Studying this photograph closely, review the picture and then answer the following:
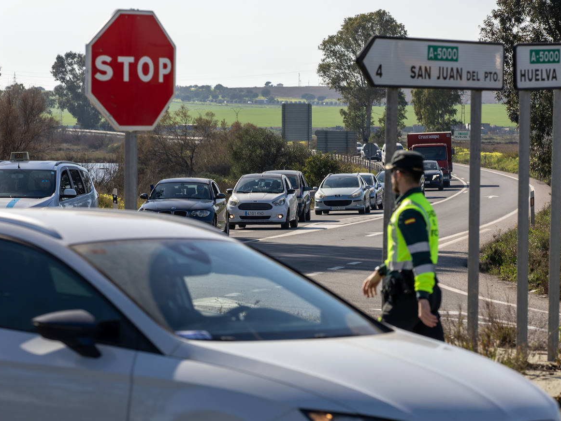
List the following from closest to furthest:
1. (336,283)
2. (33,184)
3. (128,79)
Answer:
(128,79) < (336,283) < (33,184)

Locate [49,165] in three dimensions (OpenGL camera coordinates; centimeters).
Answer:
(-444, 87, -3141)

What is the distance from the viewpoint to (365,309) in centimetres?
2089

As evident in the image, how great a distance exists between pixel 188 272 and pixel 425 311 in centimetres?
245

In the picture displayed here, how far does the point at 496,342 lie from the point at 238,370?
800cm

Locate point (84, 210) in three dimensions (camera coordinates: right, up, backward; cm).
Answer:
(-101, 0, -848)

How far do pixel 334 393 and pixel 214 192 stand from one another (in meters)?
34.2

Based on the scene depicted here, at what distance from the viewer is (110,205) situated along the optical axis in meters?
61.4

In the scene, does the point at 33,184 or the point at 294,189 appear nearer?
the point at 33,184

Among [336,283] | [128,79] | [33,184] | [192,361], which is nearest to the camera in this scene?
[192,361]

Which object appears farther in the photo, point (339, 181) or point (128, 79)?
point (339, 181)

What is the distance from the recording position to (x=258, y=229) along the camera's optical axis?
49.8 meters

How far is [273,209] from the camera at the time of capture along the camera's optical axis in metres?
48.6

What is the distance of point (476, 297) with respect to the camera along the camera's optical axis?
13281 millimetres

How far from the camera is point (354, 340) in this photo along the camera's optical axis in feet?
23.3

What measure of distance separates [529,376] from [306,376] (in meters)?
6.99

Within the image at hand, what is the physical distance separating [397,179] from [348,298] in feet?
41.6

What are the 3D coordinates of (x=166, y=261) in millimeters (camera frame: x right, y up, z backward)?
(-501, -224, -7238)

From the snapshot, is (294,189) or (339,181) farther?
(339,181)

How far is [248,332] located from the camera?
6.83 m

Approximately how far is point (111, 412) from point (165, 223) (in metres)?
2.18

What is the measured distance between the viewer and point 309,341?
680 cm

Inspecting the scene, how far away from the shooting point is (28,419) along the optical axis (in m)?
6.35
